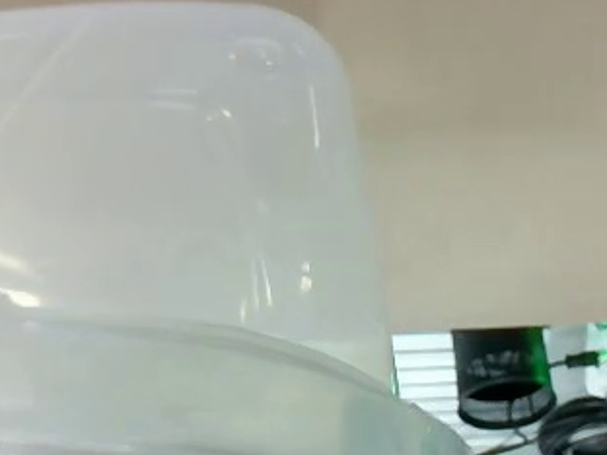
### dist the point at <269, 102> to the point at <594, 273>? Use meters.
It's about 0.184 meters.

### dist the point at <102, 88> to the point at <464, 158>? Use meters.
It's about 0.144 meters.

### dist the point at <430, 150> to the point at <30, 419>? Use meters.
It's about 0.219 meters.

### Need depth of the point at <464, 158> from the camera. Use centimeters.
The depth is 28.0 centimeters.

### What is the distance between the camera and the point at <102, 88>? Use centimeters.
Roughly 25.2 centimeters.

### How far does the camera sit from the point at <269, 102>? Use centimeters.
I'd estimate 26.0 centimeters.

